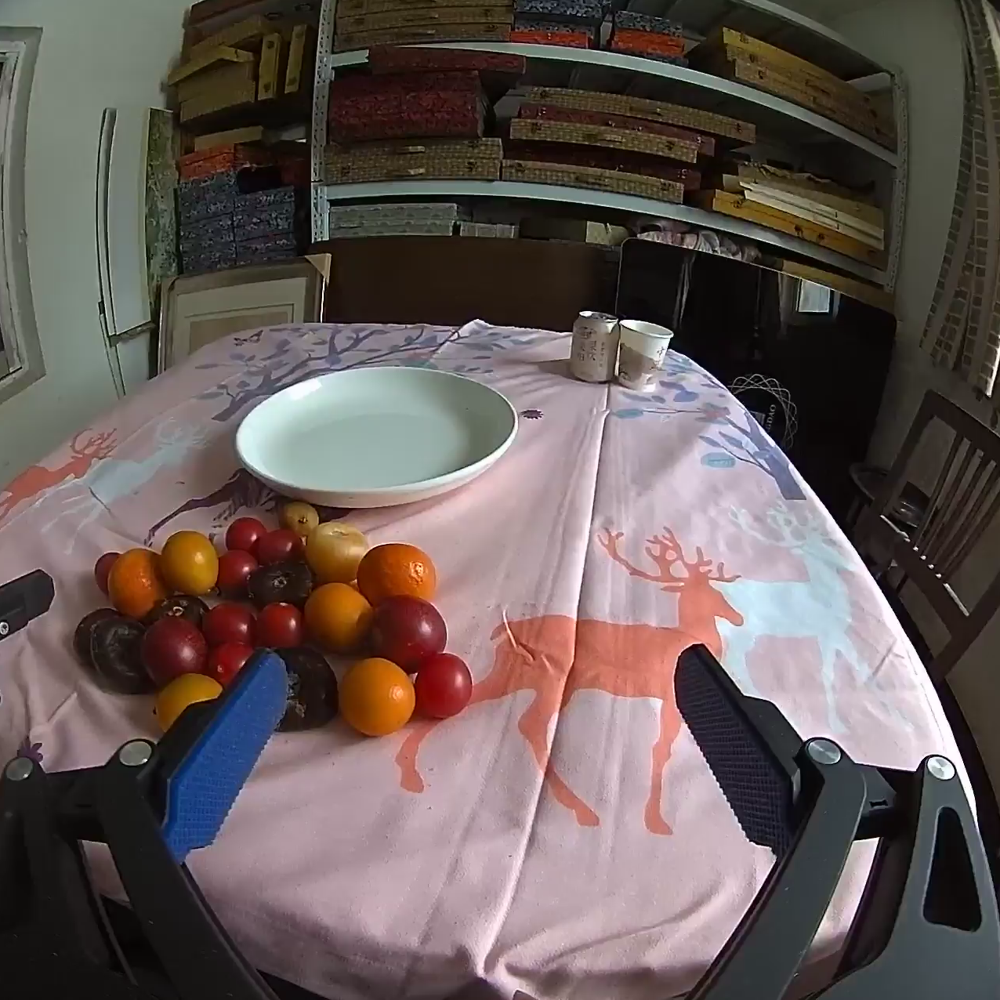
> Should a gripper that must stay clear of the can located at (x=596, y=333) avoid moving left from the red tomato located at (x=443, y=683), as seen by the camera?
No.
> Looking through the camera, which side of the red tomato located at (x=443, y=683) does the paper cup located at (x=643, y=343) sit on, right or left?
Right.
